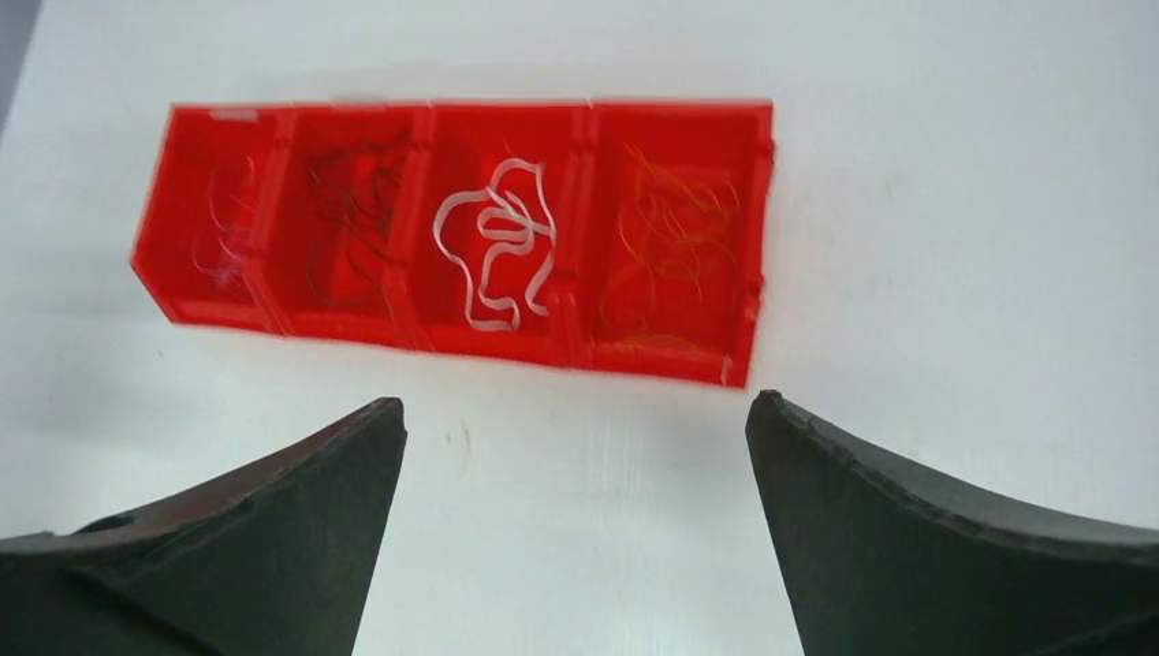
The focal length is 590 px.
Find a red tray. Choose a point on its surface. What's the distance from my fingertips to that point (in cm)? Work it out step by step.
Where the fingertips would meet: pixel (569, 402), depth ≈ 14.9 cm
Red tray: pixel (589, 201), depth ≈ 38.3 cm
Forward = object depth − fingertip depth = 38.3 − 14.9 = 23.4 cm
Right of the fingertips ≈ 1.1 cm
Down from the fingertips ≈ -10.3 cm
Straight-line distance = √(forward² + right² + down²) = √(23.4² + 1.1² + (-10.3)²) = 25.6 cm
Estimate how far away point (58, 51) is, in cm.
66.0
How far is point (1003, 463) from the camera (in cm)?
36.8
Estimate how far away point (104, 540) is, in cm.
6.1
